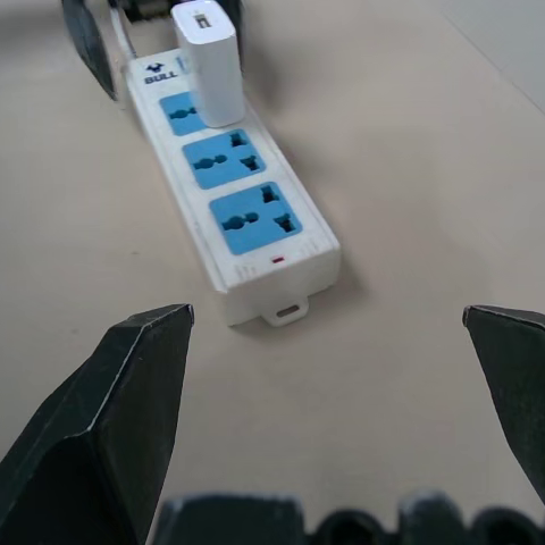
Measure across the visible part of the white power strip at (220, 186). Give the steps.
True size ≈ 5.9 cm
Opposite edges: (178, 205), (285, 159)
Size in pixels = √((285 - 178)² + (205 - 159)²) = 116 px
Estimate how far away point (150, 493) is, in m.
0.073
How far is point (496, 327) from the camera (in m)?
0.090
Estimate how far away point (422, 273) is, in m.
0.229
